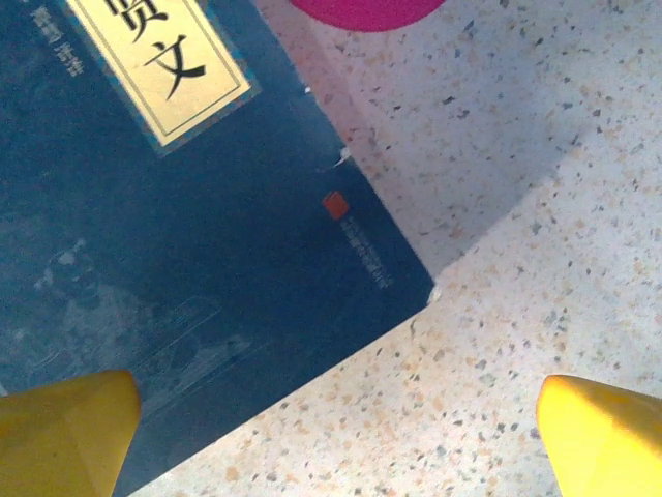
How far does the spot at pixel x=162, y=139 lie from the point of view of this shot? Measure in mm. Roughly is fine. 111 millimeters
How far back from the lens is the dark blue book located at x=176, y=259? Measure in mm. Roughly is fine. 111 millimeters
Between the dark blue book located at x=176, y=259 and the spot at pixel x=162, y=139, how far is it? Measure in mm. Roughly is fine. 33 millimeters
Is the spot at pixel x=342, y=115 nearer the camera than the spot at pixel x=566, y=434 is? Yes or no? No
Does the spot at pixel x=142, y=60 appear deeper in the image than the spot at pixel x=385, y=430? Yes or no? No
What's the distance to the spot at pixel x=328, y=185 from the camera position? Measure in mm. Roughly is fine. 113 millimeters
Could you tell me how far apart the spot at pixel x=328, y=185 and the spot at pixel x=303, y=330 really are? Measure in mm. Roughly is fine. 41 millimeters
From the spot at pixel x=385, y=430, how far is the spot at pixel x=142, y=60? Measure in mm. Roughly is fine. 133 millimeters
